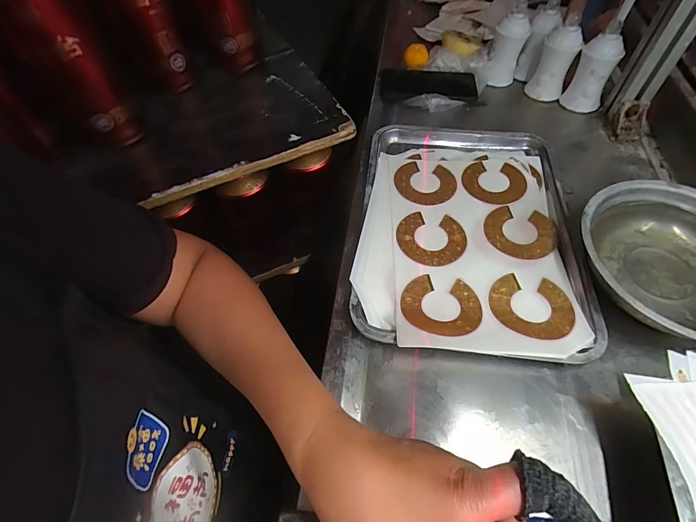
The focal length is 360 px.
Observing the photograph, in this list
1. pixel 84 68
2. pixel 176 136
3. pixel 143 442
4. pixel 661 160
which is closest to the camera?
pixel 143 442

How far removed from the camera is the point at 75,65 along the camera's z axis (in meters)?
0.39

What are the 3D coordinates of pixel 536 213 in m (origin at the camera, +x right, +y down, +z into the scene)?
(0.240, -0.061, 0.460)

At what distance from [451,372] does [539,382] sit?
0.08 meters

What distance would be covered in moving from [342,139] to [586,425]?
0.40 metres

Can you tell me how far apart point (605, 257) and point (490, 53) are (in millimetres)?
419

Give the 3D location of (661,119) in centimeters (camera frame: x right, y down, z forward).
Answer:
(50.8, -22.9, 58.3)

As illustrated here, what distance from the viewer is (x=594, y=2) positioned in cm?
54.5

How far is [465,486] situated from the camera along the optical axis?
188mm

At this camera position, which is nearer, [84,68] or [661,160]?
[84,68]

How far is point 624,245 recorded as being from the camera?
0.42 metres

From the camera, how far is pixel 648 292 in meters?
0.39

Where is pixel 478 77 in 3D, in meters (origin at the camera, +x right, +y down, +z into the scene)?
(0.236, -0.331, 0.652)

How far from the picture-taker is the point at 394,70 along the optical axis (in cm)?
68.8

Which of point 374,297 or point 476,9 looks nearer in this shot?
point 374,297

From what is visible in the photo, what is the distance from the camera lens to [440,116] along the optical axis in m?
0.60

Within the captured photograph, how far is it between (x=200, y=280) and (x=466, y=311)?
0.871 feet

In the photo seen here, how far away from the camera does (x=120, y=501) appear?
18.4cm

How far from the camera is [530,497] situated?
0.18 meters

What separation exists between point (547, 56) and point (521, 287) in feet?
1.40

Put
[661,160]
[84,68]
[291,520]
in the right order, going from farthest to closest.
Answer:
[661,160] → [84,68] → [291,520]

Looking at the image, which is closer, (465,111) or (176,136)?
(176,136)

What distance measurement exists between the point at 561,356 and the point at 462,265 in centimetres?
13.5
